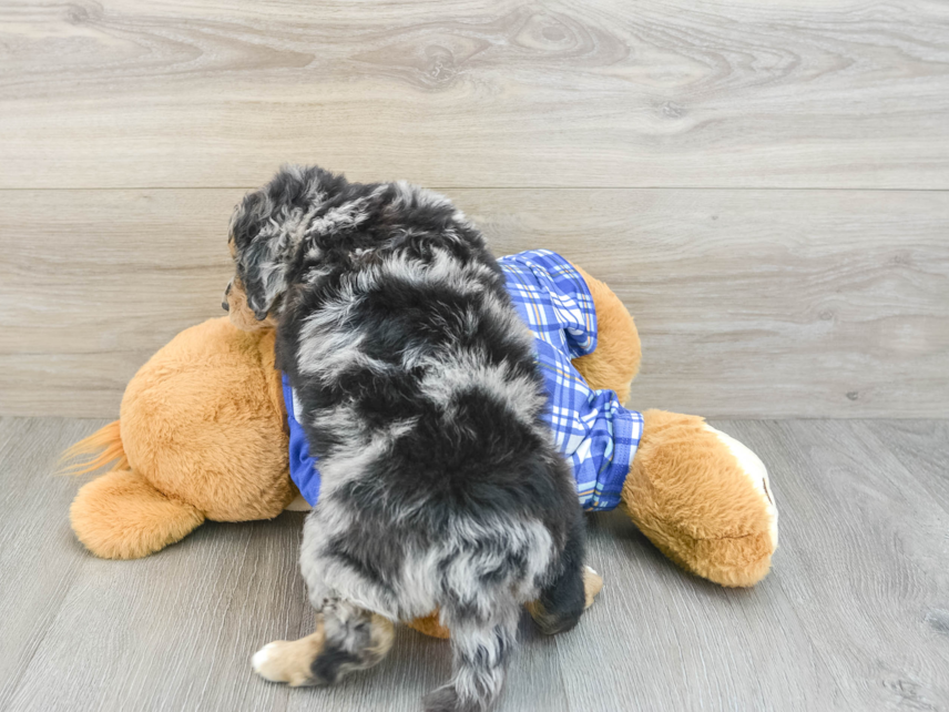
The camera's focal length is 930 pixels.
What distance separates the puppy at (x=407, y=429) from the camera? It's roughly 468 millimetres from the lens.
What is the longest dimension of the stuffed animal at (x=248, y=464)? I'd say 453 millimetres.
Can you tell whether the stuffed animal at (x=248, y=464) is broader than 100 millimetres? Yes
